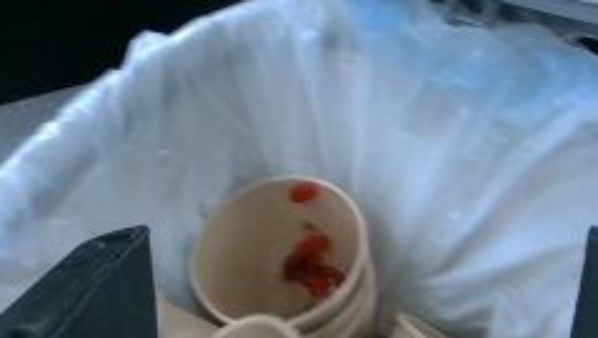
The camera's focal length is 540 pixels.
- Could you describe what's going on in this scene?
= The view looks down into a bin lined with a pale plastic bag. Inside are some beige cups, and the most visible one holds a few red pieces along with something darker. Dark gripper fingers show at the left and right edges.
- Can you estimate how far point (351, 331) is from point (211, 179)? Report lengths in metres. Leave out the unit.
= 0.09
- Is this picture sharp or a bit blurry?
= A bit blurry
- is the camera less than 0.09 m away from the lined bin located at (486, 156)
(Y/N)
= N
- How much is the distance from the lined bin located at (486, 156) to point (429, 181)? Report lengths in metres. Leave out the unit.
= 0.03
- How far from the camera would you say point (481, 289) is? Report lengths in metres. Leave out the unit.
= 0.23
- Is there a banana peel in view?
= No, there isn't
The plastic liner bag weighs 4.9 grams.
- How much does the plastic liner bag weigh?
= 4.9 grams
